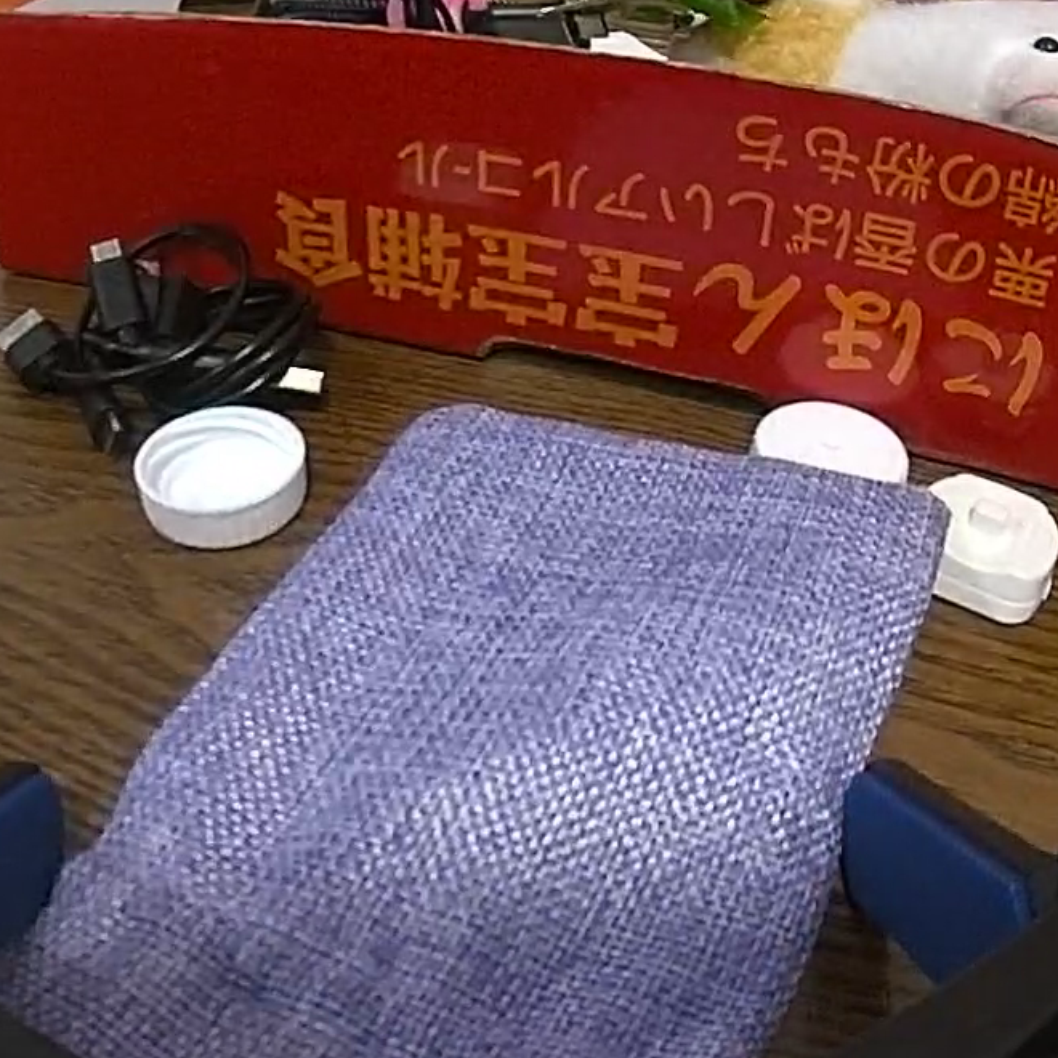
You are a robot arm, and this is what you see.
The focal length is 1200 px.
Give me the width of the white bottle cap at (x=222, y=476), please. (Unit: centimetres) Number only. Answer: 3.1
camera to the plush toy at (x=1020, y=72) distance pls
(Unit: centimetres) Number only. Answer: 22.2
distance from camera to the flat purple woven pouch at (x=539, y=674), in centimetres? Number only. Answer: 16.9
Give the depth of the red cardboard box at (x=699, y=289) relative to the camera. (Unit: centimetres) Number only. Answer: 21.6
